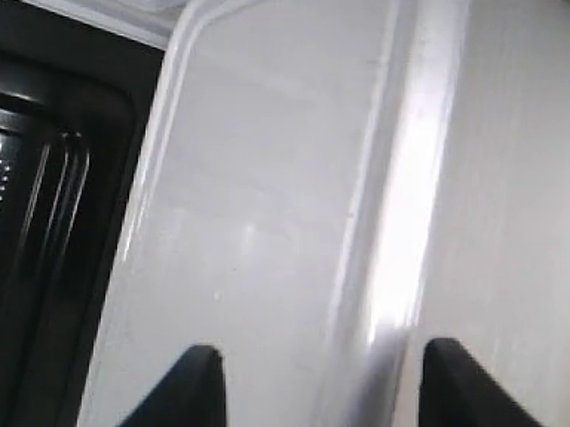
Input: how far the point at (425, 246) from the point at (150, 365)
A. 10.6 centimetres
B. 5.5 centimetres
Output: A. 10.6 centimetres
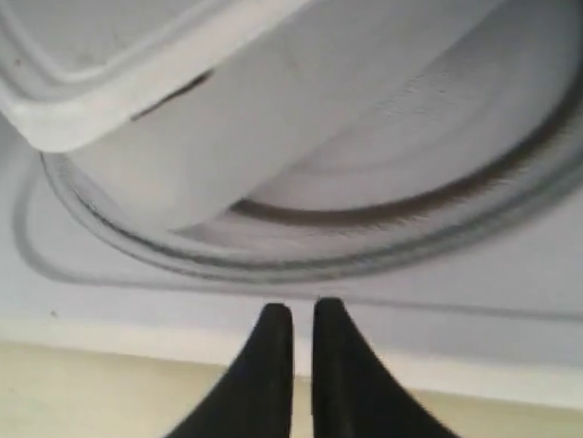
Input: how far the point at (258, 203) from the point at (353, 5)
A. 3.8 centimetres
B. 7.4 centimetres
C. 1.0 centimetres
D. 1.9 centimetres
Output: B. 7.4 centimetres
